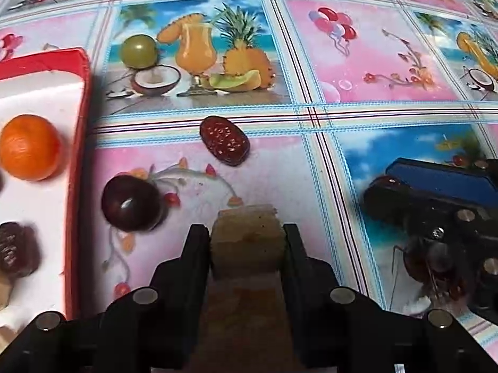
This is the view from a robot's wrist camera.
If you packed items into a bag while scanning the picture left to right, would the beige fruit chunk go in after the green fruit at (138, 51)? yes
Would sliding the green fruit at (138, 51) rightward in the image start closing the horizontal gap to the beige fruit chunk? yes
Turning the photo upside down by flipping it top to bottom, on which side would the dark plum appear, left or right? left
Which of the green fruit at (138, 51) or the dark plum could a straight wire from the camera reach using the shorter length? the dark plum
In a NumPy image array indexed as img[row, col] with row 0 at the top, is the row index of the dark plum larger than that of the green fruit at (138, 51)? yes
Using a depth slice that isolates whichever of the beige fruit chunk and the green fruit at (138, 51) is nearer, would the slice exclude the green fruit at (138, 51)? yes
